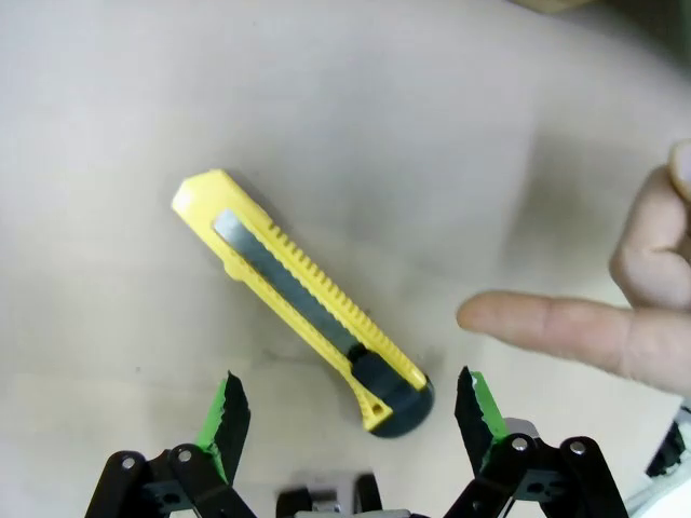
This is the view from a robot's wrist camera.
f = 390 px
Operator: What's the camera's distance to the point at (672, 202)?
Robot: Close to 8.7 centimeters.
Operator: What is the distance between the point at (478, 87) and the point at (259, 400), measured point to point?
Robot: Straight line: 16.3 centimeters.
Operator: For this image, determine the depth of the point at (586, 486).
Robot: The camera is 7.5 centimeters from the point at (586, 486).
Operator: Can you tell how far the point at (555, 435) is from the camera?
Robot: The camera is 21.1 centimeters from the point at (555, 435).
